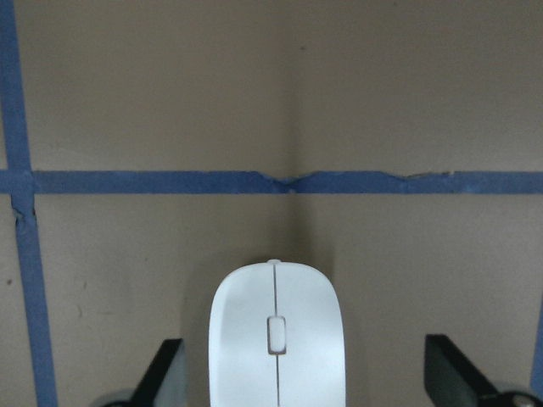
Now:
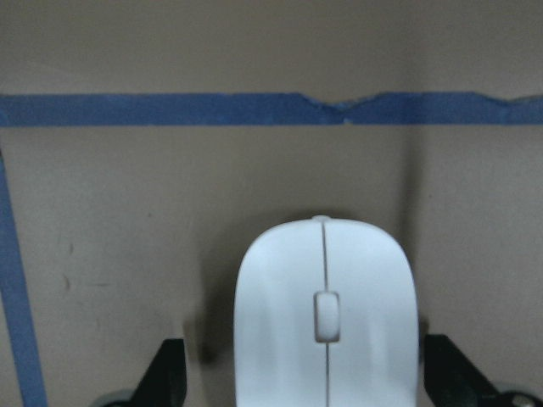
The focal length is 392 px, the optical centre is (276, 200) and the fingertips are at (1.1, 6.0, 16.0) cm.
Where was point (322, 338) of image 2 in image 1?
[273, 351]
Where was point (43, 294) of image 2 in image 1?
[61, 321]
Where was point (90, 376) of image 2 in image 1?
[94, 388]
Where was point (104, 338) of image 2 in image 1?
[107, 356]
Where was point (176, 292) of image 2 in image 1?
[165, 318]
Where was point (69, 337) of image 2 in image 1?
[79, 356]
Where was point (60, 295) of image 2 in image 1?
[74, 322]
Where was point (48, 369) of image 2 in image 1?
[61, 382]
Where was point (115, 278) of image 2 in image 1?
[118, 308]
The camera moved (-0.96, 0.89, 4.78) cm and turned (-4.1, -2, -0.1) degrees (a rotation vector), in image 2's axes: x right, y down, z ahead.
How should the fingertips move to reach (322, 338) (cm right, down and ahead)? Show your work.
Match in image 1: (273, 351)
Lens distortion: small
With the camera's turn undone = (273, 351) rotated by (4.1, 2, 0.1) degrees = (286, 320)
Disparity in x = 286 - 322 = -36 px
Pixels from centre = 286 - 276 = 10 px
Depth = (focal length · move right - pixels from centre · move ahead) / disparity = (392 · (-0.96) - 10 · 4.78) / (-36) = (-376.32 - 47.8) / (-36) = -424.12 / (-36) = 11.8 cm
Right of the camera = (x - centre x) · depth / focal length = (322 - 276) · 11.8 / 392 = 1.4 cm
Down from the camera = (y - centre y) · depth / focal length = (338 - 200) · 11.8 / 392 = 4.2 cm
From the fingertips = (right, down, depth) - fingertips = (1.4, 4.2, 11.8) - (1.1, 6.0, 16.0) = (0.3, -1.8, -4.2) cm
Is that point where the fingertips would close? no
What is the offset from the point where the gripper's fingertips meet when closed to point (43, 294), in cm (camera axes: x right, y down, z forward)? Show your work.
Match in image 1: (61, 321)
Lens distortion: small
With the camera's turn undone = (61, 321) rotated by (4.1, 2, 0.1) degrees = (82, 289)
Disparity in x = 82 - 43 = 39 px
Pixels from centre = 82 - 276 = -194 px
Depth = (focal length · move right - pixels from centre · move ahead) / disparity = (392 · (-0.96) - (-194) · 4.78) / 39 = (-376.32 - (-927.32)) / 39 = 551 / 39 = 14.1 cm
Right of the camera = (x - centre x) · depth / focal length = (43 - 276) · 14.1 / 392 = -8.4 cm
Down from the camera = (y - centre y) · depth / focal length = (294 - 200) · 14.1 / 392 = 3.4 cm
From the fingertips = (right, down, depth) - fingertips = (-8.4, 3.4, 14.1) - (1.1, 6.0, 16.0) = (-9.5, -2.6, -1.9) cm
Is that point where the fingertips would close? no
